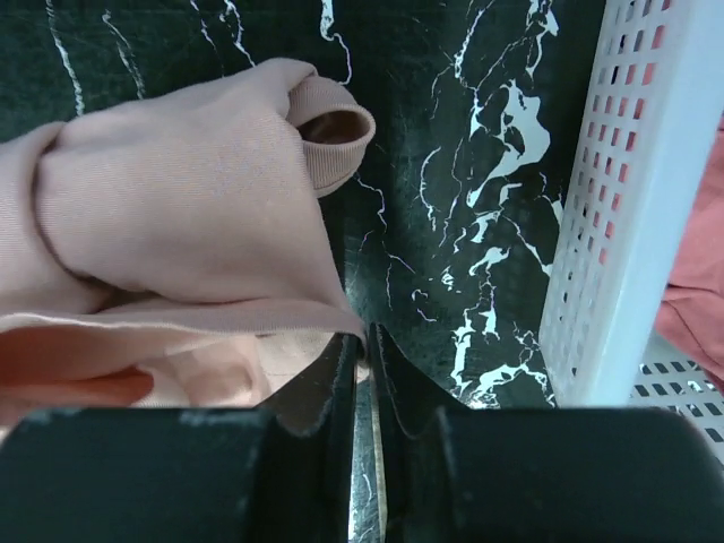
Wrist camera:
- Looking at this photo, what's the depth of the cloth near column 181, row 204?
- 14.5 centimetres
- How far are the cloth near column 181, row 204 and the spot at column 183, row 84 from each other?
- 6.9 centimetres
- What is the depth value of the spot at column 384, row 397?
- 9.2 centimetres
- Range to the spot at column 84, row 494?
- 3.1 centimetres
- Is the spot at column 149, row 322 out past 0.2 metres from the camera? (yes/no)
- No
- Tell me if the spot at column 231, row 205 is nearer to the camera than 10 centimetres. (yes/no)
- No
